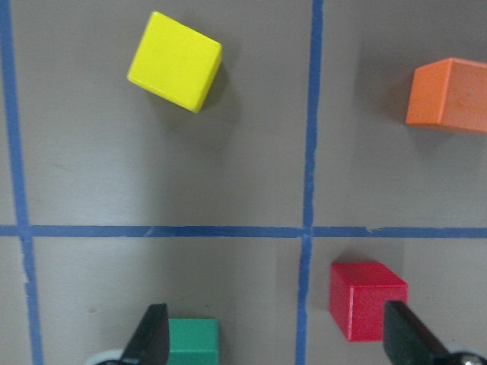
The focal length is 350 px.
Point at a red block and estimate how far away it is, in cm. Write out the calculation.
Location: (361, 285)
Edge pixels: (368, 262), (368, 341)
Apparent size = 341 - 262 = 79 px
Physical size ≈ 6.6 cm
Depth = focal length · physical size / apparent size = 350 · 6.6 / 79 = 29.2 cm
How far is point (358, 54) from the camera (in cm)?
29.3
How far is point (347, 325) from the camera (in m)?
0.283
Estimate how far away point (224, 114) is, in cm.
29.3
